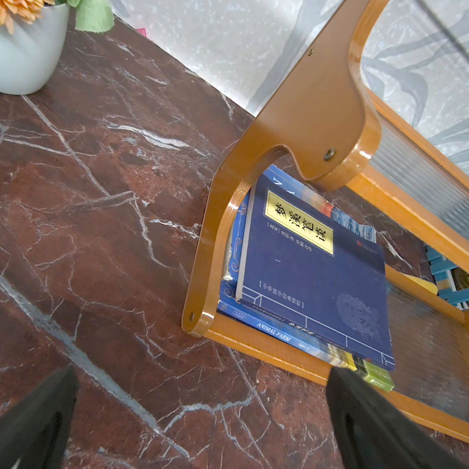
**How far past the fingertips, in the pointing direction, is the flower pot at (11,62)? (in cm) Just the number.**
18.0

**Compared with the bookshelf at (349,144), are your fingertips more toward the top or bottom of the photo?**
bottom

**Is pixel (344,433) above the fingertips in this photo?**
no

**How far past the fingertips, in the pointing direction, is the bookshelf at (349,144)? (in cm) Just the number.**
6.2

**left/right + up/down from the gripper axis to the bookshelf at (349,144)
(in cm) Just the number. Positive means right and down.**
(6.8, -6.8)

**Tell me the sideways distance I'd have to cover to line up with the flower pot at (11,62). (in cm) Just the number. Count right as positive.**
-15.0

